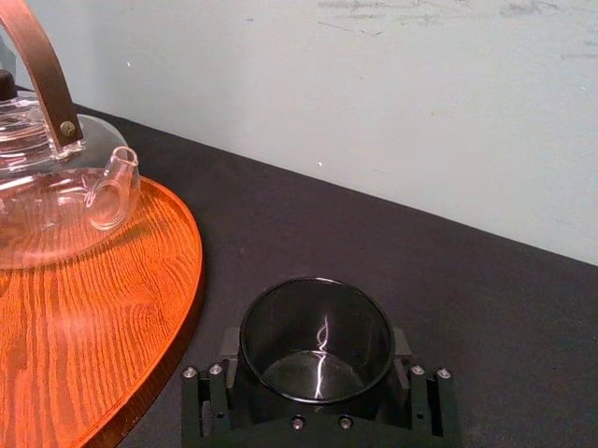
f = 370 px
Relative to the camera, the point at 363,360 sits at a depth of 19 cm.
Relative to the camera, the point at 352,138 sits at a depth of 36 cm.
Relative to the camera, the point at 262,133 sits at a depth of 41 cm.
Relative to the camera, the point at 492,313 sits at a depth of 25 cm.
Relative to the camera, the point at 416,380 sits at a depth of 15 cm.
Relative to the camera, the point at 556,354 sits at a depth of 22 cm.
